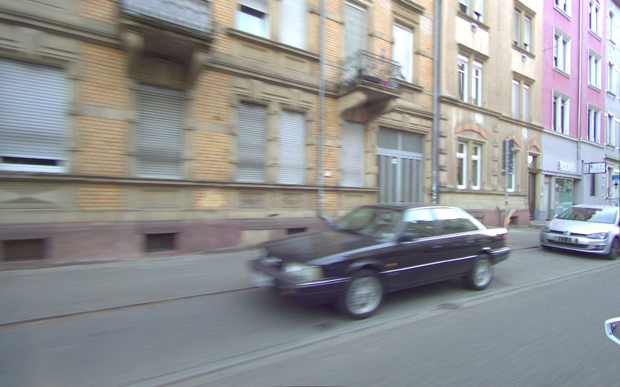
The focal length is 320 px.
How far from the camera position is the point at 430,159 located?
12.1 metres

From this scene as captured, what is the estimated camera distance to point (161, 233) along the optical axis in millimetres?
7151

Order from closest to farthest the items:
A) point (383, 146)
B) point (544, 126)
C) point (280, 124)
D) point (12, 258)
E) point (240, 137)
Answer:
point (12, 258)
point (240, 137)
point (280, 124)
point (383, 146)
point (544, 126)

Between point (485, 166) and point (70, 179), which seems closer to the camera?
point (70, 179)

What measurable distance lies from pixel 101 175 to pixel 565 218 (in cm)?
1259

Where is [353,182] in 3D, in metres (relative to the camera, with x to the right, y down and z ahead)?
(1.32, -0.44, 10.33)

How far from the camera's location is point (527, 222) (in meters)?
16.2

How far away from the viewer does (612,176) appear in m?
21.0

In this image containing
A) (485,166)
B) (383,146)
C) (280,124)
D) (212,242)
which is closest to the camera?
(212,242)

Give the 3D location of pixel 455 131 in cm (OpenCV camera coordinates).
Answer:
(569, -246, 1266)

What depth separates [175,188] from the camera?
723 centimetres

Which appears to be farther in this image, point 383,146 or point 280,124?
point 383,146

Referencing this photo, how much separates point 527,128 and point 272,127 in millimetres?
14486

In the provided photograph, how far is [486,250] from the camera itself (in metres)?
5.68

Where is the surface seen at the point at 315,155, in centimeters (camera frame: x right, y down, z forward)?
(7, -112, 928)

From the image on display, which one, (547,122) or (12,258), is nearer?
(12,258)

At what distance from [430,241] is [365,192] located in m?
5.60

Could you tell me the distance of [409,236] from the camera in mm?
4312

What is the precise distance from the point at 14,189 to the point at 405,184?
35.1 feet

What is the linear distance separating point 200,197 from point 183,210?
48 centimetres

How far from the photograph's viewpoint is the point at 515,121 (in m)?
15.5

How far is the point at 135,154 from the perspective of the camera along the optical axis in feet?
22.9

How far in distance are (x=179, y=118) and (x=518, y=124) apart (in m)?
15.9
